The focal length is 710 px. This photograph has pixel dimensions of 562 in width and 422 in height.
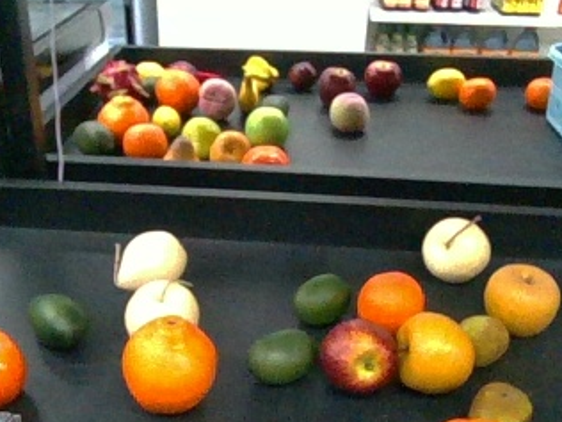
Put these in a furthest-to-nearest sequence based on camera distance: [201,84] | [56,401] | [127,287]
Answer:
[201,84] → [127,287] → [56,401]

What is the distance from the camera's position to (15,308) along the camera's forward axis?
2.963ft

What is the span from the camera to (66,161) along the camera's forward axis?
4.045 feet

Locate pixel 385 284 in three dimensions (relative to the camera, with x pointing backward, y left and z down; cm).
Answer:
(-86.7, -12.6, 9.0)

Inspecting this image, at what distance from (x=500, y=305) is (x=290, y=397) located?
309 mm

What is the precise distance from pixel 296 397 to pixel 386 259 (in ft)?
1.19

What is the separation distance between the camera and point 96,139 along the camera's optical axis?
4.824 ft

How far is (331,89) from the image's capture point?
1.98 meters

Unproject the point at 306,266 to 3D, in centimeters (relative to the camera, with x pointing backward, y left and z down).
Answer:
(-103.7, -3.7, 8.2)

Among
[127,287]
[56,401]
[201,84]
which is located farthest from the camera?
[201,84]

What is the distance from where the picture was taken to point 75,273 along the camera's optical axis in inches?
38.94

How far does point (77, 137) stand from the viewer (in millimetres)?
1471

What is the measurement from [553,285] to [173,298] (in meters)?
0.48

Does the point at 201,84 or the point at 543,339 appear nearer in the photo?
the point at 543,339

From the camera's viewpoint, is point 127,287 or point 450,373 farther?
point 127,287

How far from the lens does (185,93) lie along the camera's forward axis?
6.196 ft

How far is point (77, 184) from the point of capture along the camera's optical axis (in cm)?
110.0

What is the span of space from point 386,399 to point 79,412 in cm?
33.3

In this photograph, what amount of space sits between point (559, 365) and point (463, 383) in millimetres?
130

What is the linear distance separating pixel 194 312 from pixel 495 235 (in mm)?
521

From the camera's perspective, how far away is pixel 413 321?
795 mm

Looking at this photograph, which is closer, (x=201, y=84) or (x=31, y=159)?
(x=31, y=159)

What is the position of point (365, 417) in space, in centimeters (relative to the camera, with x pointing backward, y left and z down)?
(-73.9, -9.0, 21.9)
